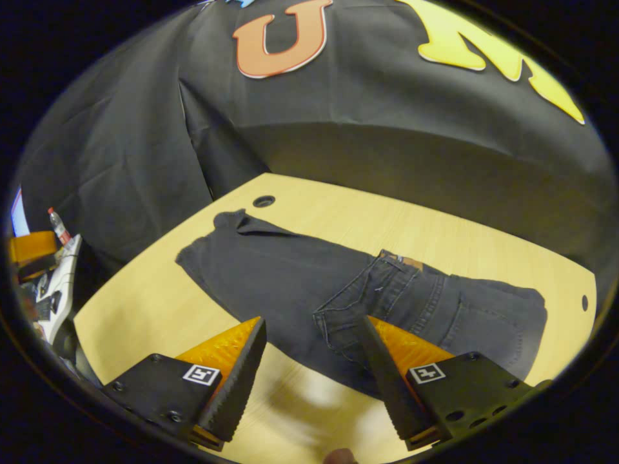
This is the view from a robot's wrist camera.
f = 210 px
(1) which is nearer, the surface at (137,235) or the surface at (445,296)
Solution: surface at (445,296)
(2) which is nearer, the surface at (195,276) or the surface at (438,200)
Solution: surface at (195,276)
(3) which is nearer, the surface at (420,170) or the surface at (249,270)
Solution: surface at (249,270)
